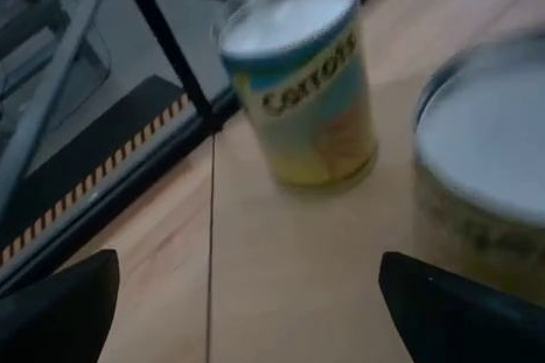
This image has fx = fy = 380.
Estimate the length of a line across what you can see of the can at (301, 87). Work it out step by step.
Real size ~ 6.3 cm
Edges: (239, 95), (366, 79)
Apparent size = sqrt((366 - 239)**2 + (95 - 79)**2) = 128 px
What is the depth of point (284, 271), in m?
0.208
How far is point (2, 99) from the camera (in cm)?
233.2
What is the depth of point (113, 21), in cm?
287.9
